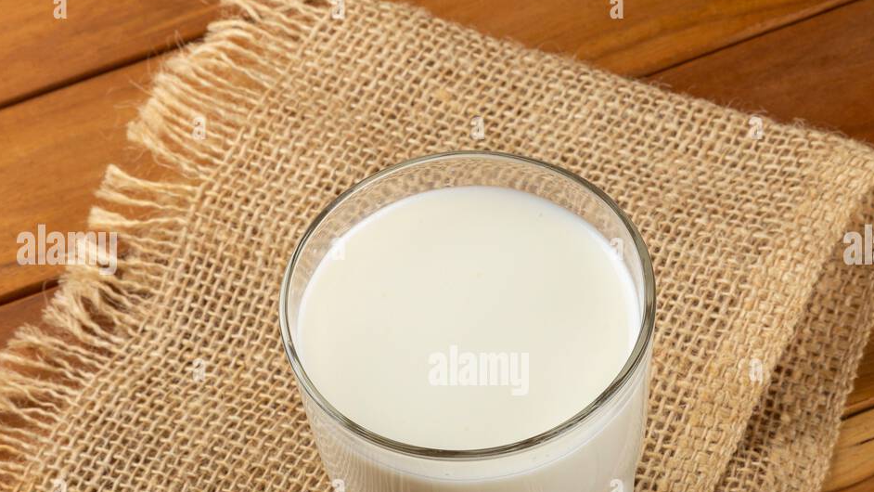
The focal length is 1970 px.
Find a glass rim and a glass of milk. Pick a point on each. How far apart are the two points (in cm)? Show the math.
Glass rim: pixel (492, 450), depth: about 43.2 cm
Glass of milk: pixel (477, 394), depth: about 44.8 cm
Offset across the image: about 1.3 cm
Depth offset = 44.8 - 43.2 = 1.6 cm
Total distance = sqrt(offset across the image^2 + depth offset^2) = sqrt(1.3^2 + 1.6^2) = 2.1 cm
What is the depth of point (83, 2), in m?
0.643
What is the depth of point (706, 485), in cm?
54.5
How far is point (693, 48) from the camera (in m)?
0.623
